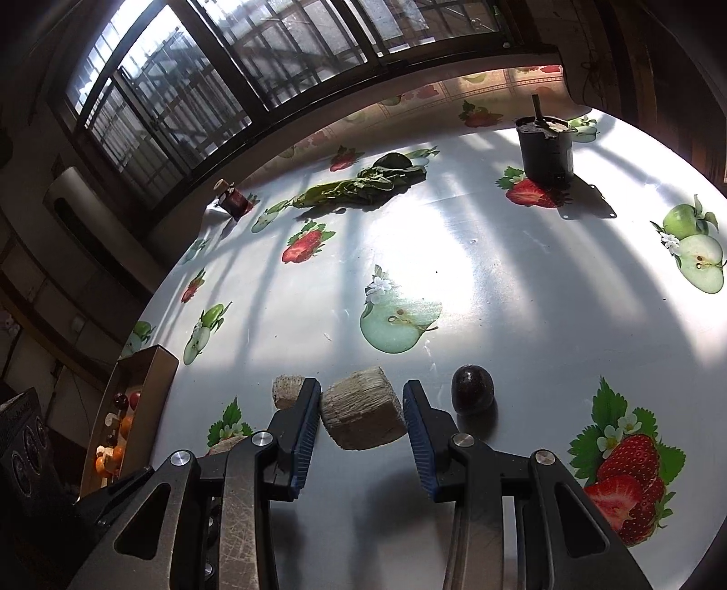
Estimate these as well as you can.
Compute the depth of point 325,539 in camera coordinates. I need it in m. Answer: 0.119
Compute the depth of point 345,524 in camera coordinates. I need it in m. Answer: 0.122
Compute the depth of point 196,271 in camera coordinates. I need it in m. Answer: 0.495
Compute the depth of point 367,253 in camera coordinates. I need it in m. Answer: 0.256
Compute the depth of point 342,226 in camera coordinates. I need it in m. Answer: 0.311
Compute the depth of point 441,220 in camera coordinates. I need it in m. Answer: 0.241
